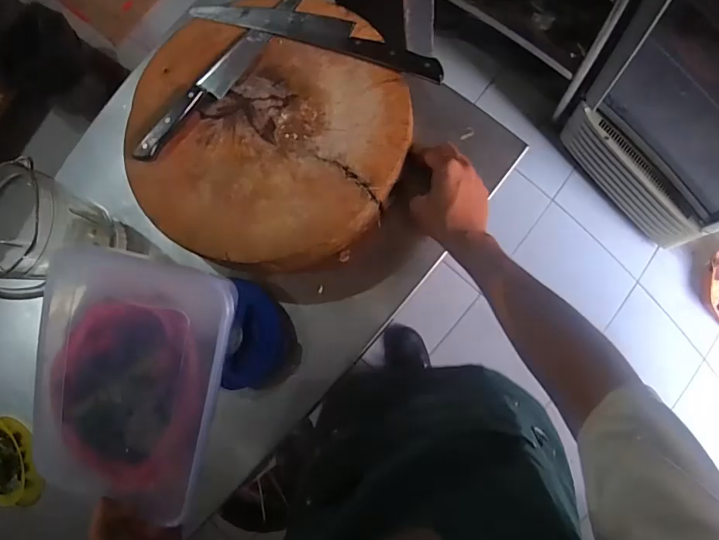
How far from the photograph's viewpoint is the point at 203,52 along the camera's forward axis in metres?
0.602

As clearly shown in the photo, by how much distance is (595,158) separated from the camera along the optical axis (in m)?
1.312

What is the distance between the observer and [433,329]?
1.475m

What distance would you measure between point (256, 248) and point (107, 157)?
0.357m

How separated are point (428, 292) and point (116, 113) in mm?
1099

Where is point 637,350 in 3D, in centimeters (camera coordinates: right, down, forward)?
(95.2, 24.1, 139.0)

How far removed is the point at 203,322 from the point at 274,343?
24.5 centimetres

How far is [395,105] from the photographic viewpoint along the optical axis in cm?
55.9

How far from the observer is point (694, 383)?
1349 millimetres

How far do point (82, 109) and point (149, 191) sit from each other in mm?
1591

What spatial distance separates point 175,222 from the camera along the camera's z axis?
22.68 inches

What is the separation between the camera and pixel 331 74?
0.572 m

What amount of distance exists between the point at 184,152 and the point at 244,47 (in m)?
0.170

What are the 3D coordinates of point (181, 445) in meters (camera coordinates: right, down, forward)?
(-0.149, 0.148, 0.363)

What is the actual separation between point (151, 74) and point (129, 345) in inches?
17.51

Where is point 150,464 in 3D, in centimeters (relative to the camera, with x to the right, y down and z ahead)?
(-17.9, 16.9, 36.0)

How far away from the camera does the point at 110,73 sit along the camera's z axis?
169.3cm

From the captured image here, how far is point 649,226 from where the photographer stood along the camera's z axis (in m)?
1.335
